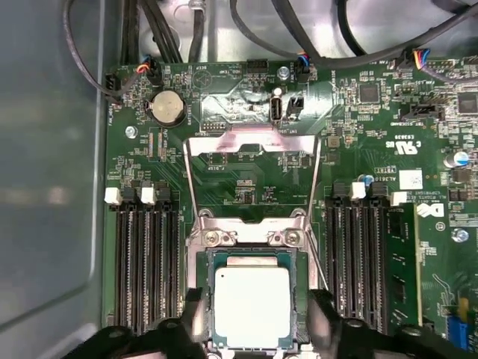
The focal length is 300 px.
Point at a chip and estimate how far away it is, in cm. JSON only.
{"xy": [369, 95], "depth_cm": 17.9}
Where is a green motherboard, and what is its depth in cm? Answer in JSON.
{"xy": [392, 126], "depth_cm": 17.7}
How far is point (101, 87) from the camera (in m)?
0.163
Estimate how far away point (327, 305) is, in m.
0.119
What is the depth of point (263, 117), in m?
0.181
